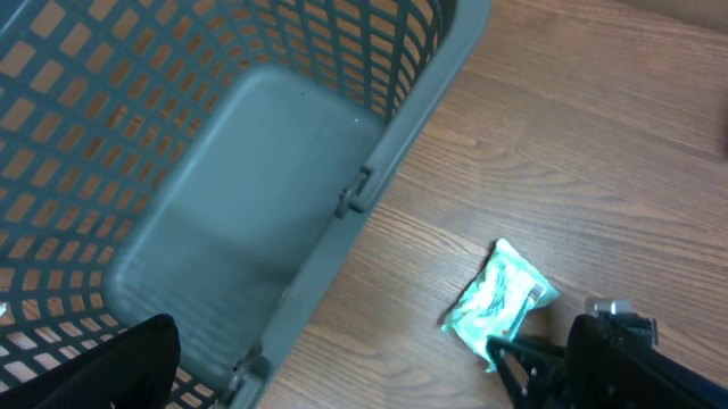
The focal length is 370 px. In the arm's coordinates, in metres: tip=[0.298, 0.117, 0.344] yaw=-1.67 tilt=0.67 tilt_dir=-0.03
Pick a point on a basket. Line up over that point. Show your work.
Basket: at (213, 119)
Spot straight below the gripper: (380, 295)
Error right in the image: about -0.211 m
Error up in the image: about 0.214 m
Image right, in the arm's axes = (cos(yaw), sin(yaw)) = (cos(-1.67), sin(-1.67)) = (-0.099, -0.995)
Image up, in the arm's axes = (-sin(yaw), cos(yaw)) = (0.995, -0.099)
Move = error right * image right + error up * image up = -0.211 * (-0.099, -0.995) + 0.214 * (0.995, -0.099) = (0.234, 0.189) m
Goal = tip + move = (0.298, 0.117) + (0.234, 0.189) = (0.532, 0.306) m
Distance to move = sqrt(0.234^2 + 0.189^2) = 0.301 m
Already lined up (within 0.02 m)? 0.301 >= 0.02, so no
